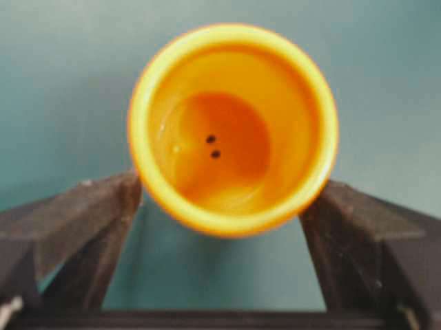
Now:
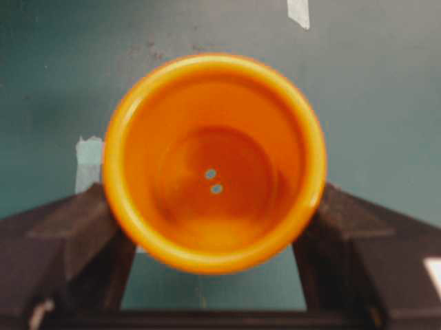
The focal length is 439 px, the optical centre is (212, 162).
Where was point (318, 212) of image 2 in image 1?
on the gripper
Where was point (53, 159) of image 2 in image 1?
out of view
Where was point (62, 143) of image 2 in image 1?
out of view
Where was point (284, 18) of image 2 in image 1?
out of view
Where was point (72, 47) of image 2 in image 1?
out of view
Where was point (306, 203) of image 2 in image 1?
moved
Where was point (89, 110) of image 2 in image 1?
out of view
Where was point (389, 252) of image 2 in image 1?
on the gripper
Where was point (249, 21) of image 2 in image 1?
out of view
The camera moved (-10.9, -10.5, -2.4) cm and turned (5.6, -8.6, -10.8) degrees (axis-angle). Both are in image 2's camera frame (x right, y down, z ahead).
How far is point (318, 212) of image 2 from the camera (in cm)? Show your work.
Match in image 1: it moves with the camera, so can't triangulate
Depth ≈ 10.6 cm
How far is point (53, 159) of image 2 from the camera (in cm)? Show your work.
Match in image 1: out of view, so can't triangulate
Depth ≈ 23.0 cm
